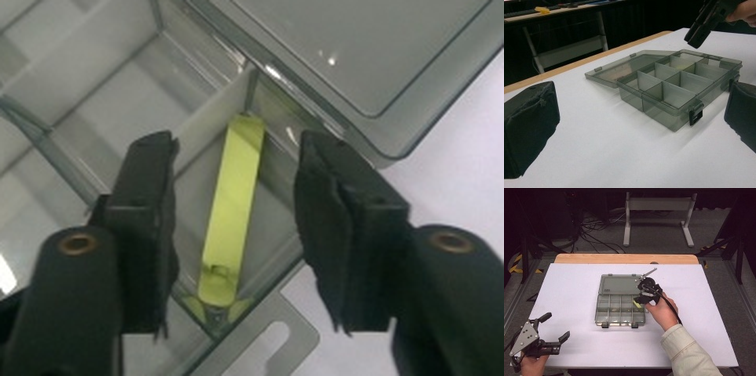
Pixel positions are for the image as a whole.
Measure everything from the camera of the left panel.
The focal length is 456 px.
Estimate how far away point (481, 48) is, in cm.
17.2
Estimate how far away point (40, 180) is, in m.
0.173
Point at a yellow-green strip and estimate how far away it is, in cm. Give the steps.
Position in the image: (235, 203)
Opposite edges: (212, 207), (247, 214)
Span in pixels = √((247 − 212)² + (214 − 207)²) = 36 px
Physical span ≈ 1.2 cm
Depth = focal length × physical span / span in pixels = 456 × 1.2 / 36 = 15.2 cm
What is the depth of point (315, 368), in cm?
15.3
